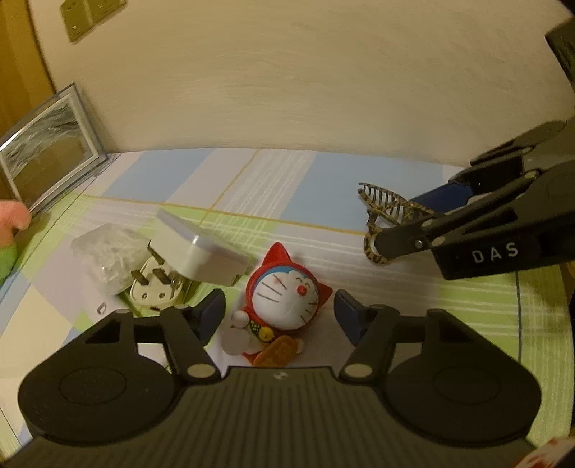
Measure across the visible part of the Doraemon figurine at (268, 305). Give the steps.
True span ≈ 3.9 cm
Edges: (245, 293), (307, 325)
Span in the image = √((307 - 245)² + (325 - 293)²) = 70 px
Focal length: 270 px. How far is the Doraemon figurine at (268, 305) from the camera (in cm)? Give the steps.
Depth = focal length · true span / span in the image = 270 · 3.9 / 70 = 15.0 cm
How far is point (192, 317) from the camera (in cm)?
10.0
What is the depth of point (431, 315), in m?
0.084
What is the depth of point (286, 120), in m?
0.299
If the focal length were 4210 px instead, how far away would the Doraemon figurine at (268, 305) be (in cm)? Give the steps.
Depth = focal length · true span / span in the image = 4210 · 3.9 / 70 = 234.6 cm
